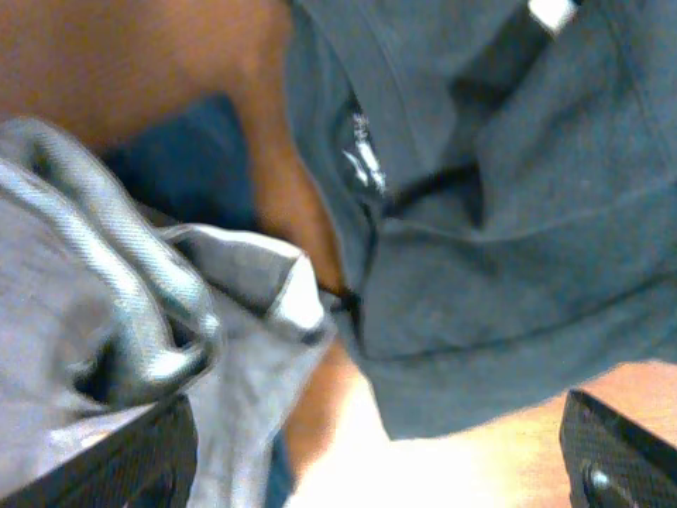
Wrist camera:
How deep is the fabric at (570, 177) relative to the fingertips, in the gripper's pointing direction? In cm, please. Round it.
12 cm
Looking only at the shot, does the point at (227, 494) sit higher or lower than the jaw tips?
Lower
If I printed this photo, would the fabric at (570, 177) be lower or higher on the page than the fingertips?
Higher
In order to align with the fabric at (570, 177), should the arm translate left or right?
Right
